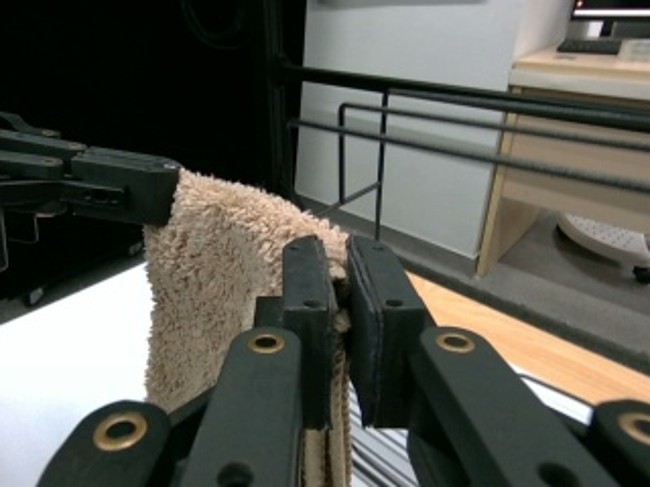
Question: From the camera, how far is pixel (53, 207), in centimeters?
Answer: 16.7 cm or so.

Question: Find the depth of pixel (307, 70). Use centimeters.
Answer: I'd say 139.3 cm.

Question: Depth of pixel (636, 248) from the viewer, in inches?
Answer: Roughly 63.7 in.

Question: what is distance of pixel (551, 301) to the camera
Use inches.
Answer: It's 60.4 in away.

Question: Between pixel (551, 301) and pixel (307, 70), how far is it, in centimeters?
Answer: Straight line: 111.1 cm.

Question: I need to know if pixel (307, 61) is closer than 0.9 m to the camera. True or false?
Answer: False

